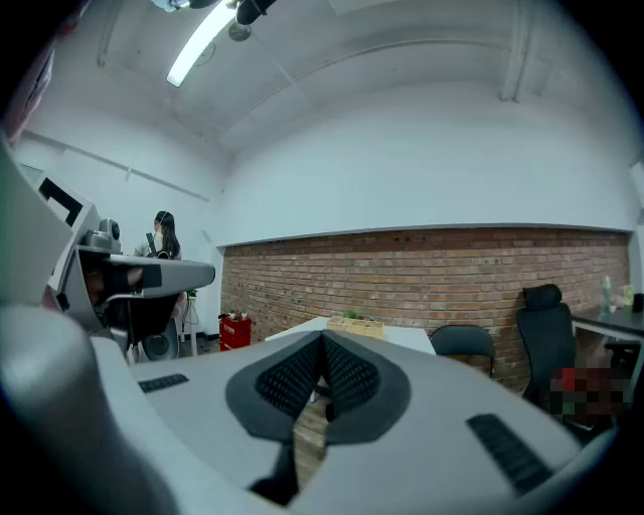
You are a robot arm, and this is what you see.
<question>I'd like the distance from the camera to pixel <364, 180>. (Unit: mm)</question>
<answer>1046 millimeters</answer>
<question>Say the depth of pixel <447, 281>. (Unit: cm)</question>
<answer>83.1 centimeters</answer>
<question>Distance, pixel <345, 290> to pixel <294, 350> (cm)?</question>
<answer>110.6 centimeters</answer>
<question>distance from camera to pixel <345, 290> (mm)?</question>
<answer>1147 millimeters</answer>
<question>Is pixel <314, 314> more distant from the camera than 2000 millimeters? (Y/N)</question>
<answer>N</answer>
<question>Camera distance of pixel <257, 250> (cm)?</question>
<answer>168.7 centimeters</answer>
